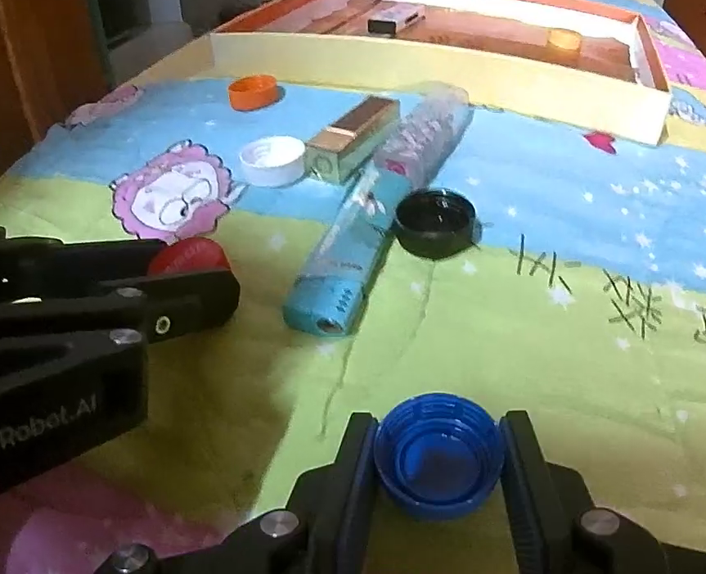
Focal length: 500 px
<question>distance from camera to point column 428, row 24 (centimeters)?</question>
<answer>39.4</answer>
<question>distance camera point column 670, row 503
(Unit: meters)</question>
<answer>0.109</answer>
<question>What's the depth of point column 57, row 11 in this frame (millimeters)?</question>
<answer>280</answer>
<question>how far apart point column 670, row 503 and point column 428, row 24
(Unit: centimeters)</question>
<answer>40.9</answer>
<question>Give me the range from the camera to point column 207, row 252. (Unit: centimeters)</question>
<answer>16.8</answer>
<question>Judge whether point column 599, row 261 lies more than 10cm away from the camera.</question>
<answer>Yes</answer>
